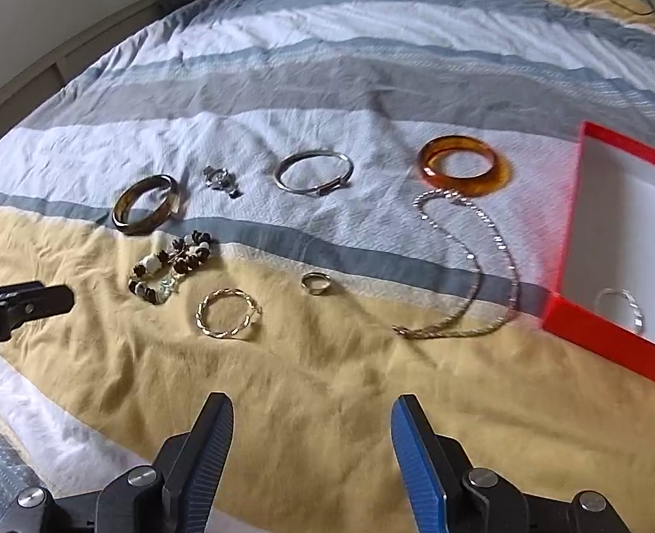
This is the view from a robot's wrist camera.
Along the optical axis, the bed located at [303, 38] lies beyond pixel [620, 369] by 422 millimeters.
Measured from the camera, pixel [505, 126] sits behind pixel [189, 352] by 115 millimeters.
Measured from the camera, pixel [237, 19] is 869 millimeters away.
